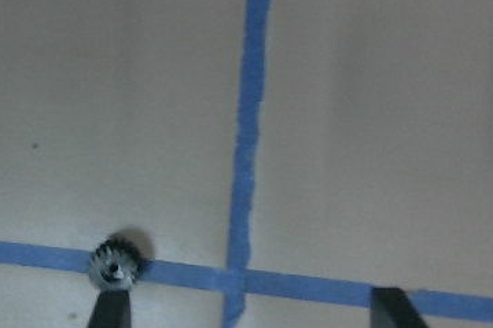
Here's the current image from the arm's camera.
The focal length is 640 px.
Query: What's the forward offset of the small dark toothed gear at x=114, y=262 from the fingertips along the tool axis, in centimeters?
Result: 10.9
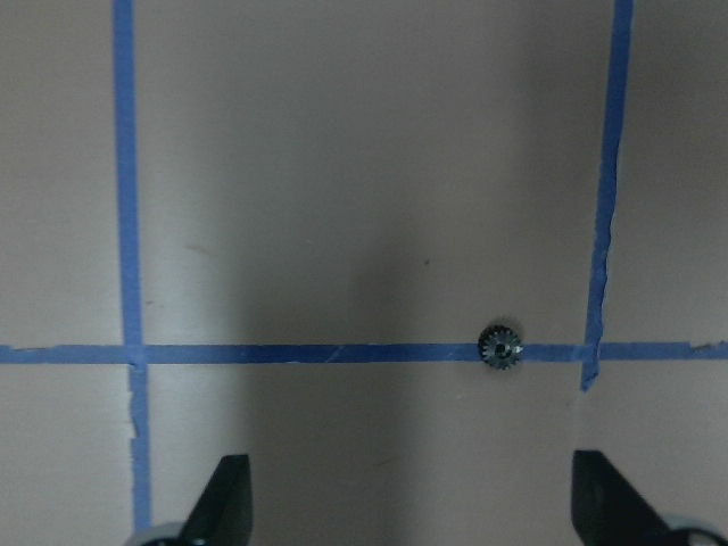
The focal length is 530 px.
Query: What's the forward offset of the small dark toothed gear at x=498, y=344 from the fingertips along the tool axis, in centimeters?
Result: 12.5
